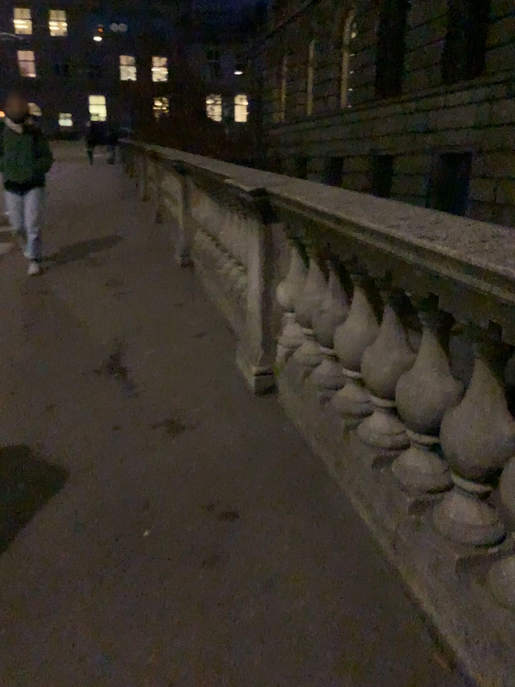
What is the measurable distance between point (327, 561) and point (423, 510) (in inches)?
14.5

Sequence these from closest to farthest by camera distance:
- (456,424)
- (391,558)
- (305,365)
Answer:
(456,424) → (391,558) → (305,365)

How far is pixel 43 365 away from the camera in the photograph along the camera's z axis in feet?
11.3

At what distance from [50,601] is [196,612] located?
0.44 metres

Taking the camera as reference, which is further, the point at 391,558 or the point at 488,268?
the point at 391,558

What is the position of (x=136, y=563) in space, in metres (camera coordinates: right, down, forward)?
(-0.39, 0.73, 1.85)

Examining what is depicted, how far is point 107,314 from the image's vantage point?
4.33 m

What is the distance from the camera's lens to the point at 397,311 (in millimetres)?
1829

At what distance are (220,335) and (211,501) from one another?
1.79m

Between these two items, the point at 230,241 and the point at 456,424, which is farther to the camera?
the point at 230,241

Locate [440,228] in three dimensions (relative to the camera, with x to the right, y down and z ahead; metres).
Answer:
(0.45, -0.27, 1.42)

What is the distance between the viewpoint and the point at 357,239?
1.77 m

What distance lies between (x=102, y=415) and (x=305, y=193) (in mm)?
1470

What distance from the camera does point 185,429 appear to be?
2.69 metres

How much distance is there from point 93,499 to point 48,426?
694 millimetres

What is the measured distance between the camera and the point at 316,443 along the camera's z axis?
2.40 meters

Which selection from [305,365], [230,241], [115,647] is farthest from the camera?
[230,241]

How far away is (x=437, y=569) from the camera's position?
156 cm

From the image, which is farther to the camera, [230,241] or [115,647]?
[230,241]

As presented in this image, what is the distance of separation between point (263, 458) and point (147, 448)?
1.69 ft

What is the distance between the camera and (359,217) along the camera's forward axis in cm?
175

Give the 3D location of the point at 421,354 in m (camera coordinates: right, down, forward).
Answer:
(0.48, 0.05, 1.67)

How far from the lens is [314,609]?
1654 millimetres
